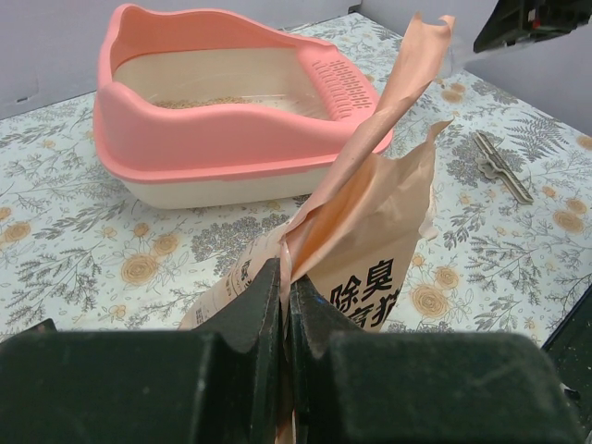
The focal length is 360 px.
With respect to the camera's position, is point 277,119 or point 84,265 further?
point 84,265

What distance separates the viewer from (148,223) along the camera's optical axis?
1.458ft

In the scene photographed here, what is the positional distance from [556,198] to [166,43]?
608mm

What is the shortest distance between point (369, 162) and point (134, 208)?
39.9 centimetres

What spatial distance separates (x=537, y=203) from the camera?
512mm

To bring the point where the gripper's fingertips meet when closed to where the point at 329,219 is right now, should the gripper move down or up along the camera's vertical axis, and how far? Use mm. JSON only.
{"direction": "up", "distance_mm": 20}

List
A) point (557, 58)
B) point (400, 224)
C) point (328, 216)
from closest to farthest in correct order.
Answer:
1. point (328, 216)
2. point (400, 224)
3. point (557, 58)

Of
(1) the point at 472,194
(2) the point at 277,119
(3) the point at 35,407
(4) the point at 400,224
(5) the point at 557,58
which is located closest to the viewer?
(3) the point at 35,407

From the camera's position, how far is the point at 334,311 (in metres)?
0.09

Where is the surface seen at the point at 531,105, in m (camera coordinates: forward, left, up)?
(0.712, -0.482, 0.237)

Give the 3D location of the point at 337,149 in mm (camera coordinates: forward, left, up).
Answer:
(417, -56, 87)

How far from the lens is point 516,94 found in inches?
28.55

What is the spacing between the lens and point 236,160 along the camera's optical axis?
392mm

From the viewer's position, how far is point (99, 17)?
57.6cm

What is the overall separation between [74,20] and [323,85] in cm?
40.3

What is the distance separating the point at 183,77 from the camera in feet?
1.86

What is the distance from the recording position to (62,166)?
49.5cm

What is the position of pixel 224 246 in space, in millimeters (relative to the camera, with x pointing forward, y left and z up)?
(431, 76, -25)

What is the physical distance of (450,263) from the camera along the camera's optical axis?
43.8 centimetres

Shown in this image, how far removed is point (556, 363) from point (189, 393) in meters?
0.03

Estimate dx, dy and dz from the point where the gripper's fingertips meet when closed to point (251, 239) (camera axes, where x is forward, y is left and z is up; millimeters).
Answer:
(291, 44, 1)

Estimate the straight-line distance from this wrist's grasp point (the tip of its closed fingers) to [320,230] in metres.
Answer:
0.03

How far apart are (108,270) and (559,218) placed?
1.925 ft

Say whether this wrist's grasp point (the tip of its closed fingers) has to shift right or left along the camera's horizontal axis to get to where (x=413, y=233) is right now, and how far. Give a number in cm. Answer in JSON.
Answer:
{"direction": "right", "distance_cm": 6.1}

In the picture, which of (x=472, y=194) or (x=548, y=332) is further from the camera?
(x=472, y=194)

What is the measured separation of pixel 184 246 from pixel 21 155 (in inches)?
11.41
